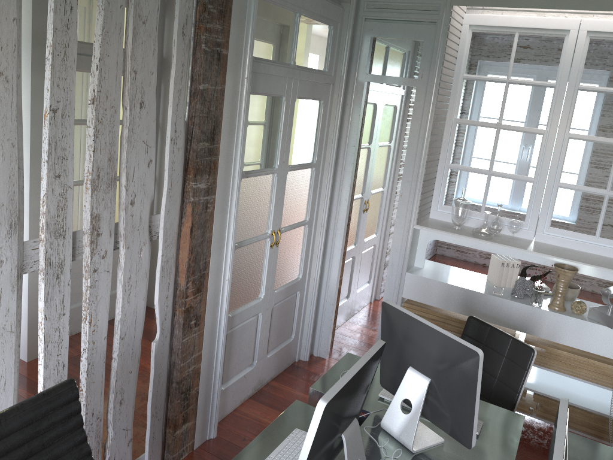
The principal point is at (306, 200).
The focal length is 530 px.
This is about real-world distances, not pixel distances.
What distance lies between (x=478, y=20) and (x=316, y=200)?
1661mm

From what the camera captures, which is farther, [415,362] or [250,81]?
[250,81]

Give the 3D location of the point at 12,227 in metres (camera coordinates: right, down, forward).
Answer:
(-0.98, 0.09, 1.77)

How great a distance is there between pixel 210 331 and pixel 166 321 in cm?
34

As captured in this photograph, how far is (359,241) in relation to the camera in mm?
4755

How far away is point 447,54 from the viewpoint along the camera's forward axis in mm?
3513

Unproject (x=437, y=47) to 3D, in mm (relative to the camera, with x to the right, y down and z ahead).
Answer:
(851, -992, 3432)

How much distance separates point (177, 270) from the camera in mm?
2601

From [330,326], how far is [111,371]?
2.05 meters

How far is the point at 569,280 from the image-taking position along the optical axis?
331 centimetres

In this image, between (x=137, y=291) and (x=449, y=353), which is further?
(x=137, y=291)

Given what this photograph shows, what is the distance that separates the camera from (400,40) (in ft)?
11.8

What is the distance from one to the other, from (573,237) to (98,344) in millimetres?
2963

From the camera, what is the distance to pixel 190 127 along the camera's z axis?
2453 mm

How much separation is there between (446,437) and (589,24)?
2661 mm

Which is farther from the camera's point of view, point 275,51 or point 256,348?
point 256,348

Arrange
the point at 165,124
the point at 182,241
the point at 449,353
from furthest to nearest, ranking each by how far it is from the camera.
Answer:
the point at 165,124
the point at 182,241
the point at 449,353

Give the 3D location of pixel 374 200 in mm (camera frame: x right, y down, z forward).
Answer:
(634, 6, 4944)

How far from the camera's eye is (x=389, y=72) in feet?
12.0

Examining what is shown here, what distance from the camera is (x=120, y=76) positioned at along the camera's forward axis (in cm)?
204

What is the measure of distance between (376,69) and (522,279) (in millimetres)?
1739

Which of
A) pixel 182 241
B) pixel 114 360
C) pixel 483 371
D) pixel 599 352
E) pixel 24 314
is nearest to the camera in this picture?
pixel 114 360

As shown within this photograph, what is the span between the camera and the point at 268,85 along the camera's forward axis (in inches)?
116
